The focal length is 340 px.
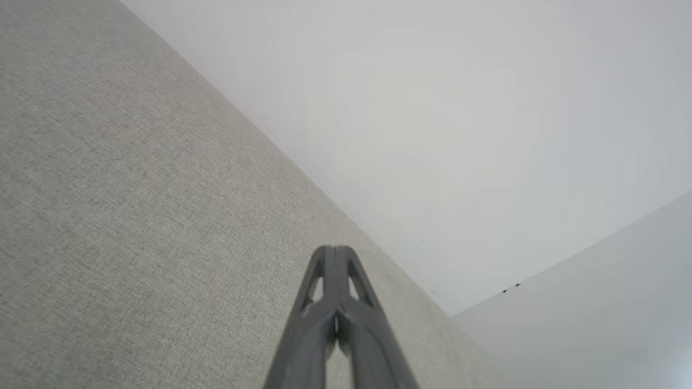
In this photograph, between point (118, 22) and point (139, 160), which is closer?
point (139, 160)

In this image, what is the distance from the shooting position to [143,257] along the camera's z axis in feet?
0.669

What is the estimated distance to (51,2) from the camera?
301 mm

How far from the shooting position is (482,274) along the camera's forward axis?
83.7 centimetres

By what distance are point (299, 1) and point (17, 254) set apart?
0.508 metres

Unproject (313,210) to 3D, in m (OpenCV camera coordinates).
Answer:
(-0.039, 0.019, 0.411)

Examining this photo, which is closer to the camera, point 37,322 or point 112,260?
point 37,322

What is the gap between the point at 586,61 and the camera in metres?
0.584

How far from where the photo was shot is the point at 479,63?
1.936 feet

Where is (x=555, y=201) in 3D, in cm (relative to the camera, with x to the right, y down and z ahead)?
(44.7, 1.5, 74.0)

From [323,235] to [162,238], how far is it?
192mm

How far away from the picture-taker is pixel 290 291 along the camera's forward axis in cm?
28.2

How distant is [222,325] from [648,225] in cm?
94.0

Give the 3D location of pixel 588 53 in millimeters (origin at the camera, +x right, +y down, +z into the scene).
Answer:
(403, -235, 575)

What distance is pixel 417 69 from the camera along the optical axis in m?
0.590

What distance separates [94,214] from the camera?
0.197 metres

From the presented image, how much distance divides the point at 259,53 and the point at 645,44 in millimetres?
638

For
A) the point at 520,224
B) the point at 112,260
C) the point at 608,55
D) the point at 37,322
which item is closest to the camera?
the point at 37,322

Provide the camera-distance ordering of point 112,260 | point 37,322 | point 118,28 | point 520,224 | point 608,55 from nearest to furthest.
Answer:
point 37,322 → point 112,260 → point 118,28 → point 608,55 → point 520,224

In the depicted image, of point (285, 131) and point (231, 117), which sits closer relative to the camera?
point (231, 117)

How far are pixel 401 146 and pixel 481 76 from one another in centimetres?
18.0

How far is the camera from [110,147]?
23.8 cm

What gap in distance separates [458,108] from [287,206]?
0.406 meters
